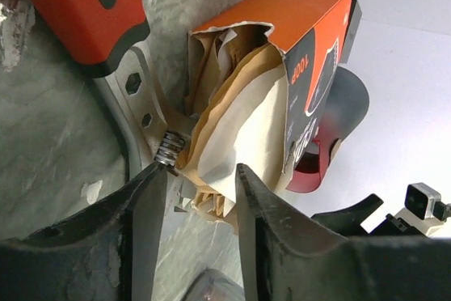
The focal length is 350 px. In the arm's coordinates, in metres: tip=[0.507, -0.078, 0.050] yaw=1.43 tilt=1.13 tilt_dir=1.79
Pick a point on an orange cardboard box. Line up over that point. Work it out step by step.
Orange cardboard box: at (276, 8)
Where the gripper would land: (199, 168)
Error right in the image: about 0.092 m
Error up in the image: about 0.047 m
Image right, in the arm's axes = (cos(yaw), sin(yaw)) = (cos(1.43), sin(1.43)) = (0.140, 0.990)
Image up, in the arm's axes = (-sin(yaw), cos(yaw)) = (-0.990, 0.140)
Move = error right * image right + error up * image up = 0.092 * (0.140, 0.990) + 0.047 * (-0.990, 0.140) = (-0.034, 0.098) m
New position = tip + move = (0.507, -0.078) + (-0.034, 0.098) = (0.473, 0.020) m
Distance to move = sqrt((-0.034)^2 + 0.098^2) = 0.104 m
Lined up before moving (within 0.02 m)? 0.104 >= 0.02, so no
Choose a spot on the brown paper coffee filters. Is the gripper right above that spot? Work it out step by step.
Brown paper coffee filters: at (244, 117)
Where the gripper would land: (199, 168)
Error right in the image: about 0.022 m
Error up in the image: about 0.016 m
Image right, in the arm's axes = (cos(yaw), sin(yaw)) = (cos(1.43), sin(1.43)) = (0.140, 0.990)
Image up, in the arm's axes = (-sin(yaw), cos(yaw)) = (-0.990, 0.140)
Move = error right * image right + error up * image up = 0.022 * (0.140, 0.990) + 0.016 * (-0.990, 0.140) = (-0.013, 0.024) m
New position = tip + move = (0.507, -0.078) + (-0.013, 0.024) = (0.494, -0.054) m
Distance to move = sqrt((-0.013)^2 + 0.024^2) = 0.027 m
Lined up (within 0.02 m)? 0.027 >= 0.02, so no
